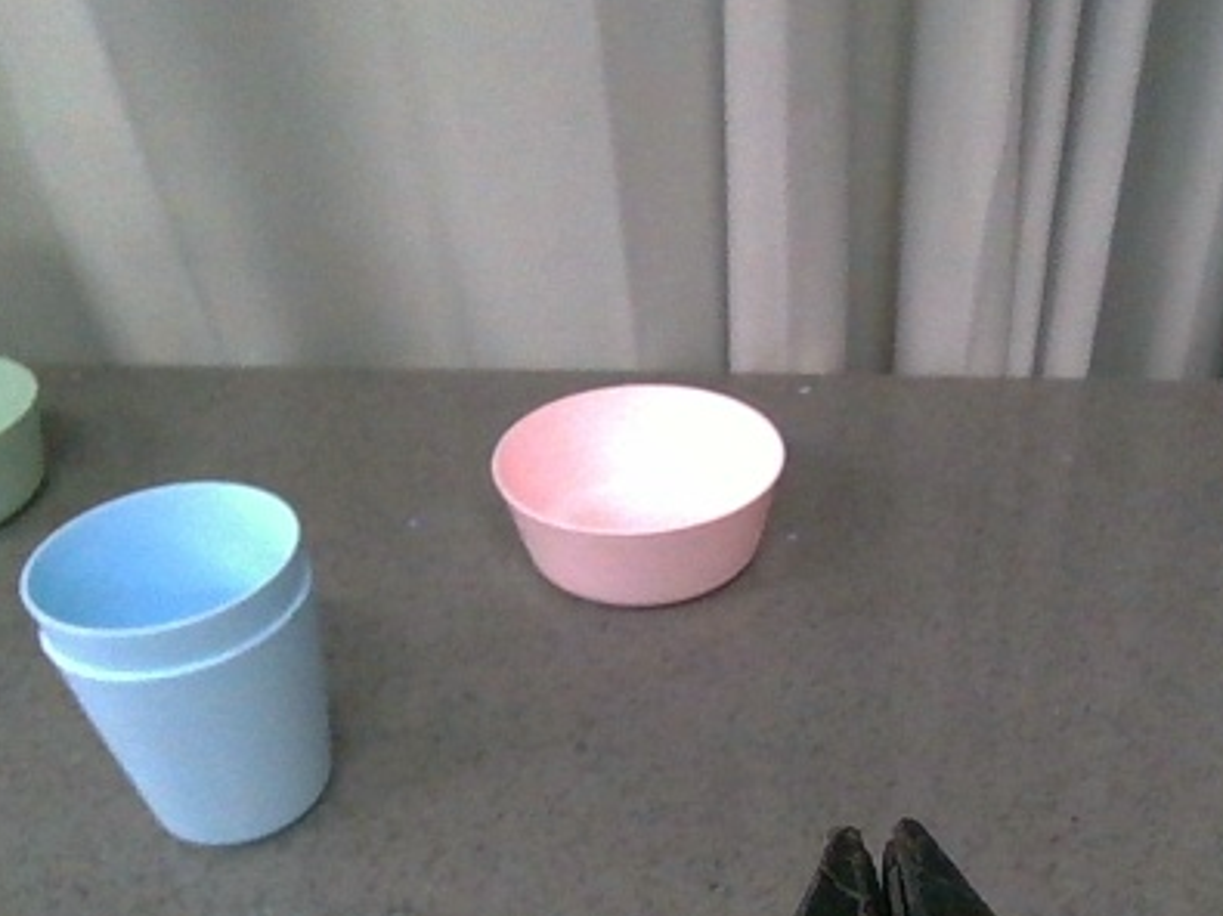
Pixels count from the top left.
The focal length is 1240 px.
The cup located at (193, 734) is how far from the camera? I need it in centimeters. 35.6
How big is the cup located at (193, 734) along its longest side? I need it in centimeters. 11.6
